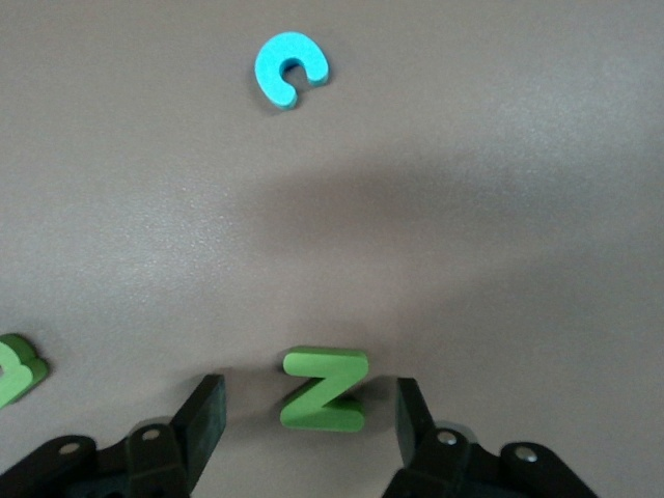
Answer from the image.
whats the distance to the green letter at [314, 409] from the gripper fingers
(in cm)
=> Approximately 1.4 centimeters.
